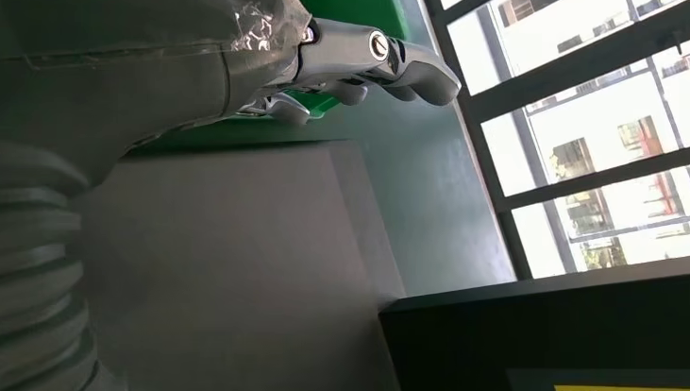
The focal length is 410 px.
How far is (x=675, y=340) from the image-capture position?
0.189 meters

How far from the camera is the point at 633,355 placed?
200 millimetres

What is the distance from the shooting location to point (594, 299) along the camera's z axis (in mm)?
209

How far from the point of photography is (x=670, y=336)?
19.0 centimetres
